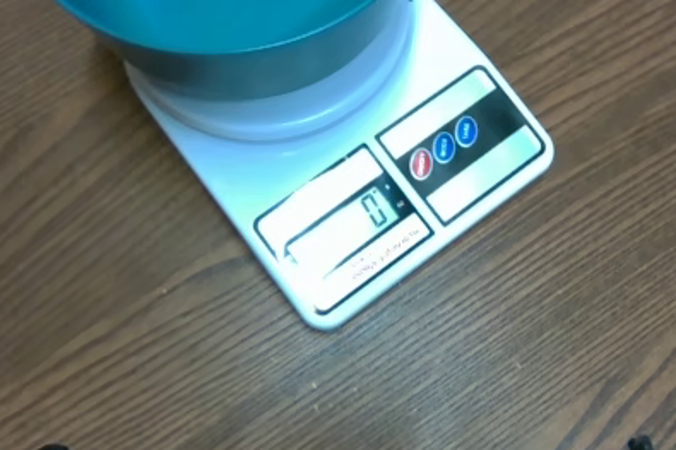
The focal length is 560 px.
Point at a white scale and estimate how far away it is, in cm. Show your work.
Location: (353, 168)
Endpoints: (221, 207), (459, 28)
Size in the image = √((459 - 221)² + (207 - 28)²) = 298 px
Actual size ≈ 15.0 cm
Depth = focal length × actual size / size in the image = 560 × 15.0 / 298 = 28.2 cm
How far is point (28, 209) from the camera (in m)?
0.284
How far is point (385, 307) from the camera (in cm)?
27.2
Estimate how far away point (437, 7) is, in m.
0.284
